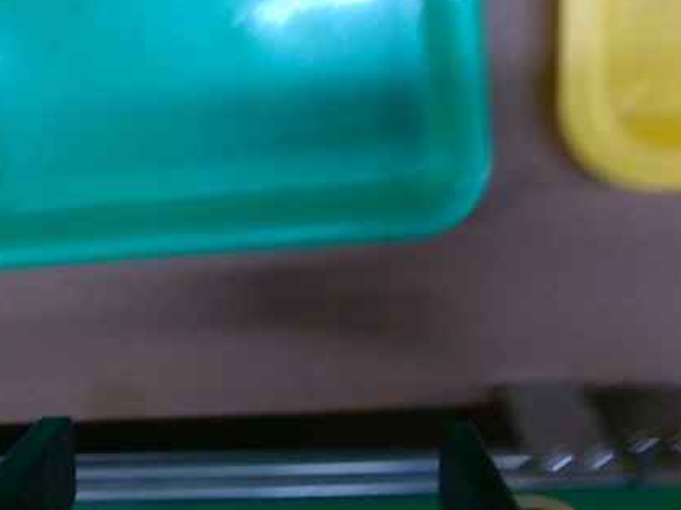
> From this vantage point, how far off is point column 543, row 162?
26.5 centimetres
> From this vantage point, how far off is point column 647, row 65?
24.9 centimetres
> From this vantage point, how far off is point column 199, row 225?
26.6 centimetres
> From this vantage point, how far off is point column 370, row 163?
26.9 centimetres
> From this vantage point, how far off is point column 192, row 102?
26.6 centimetres
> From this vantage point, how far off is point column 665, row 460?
23.9 centimetres
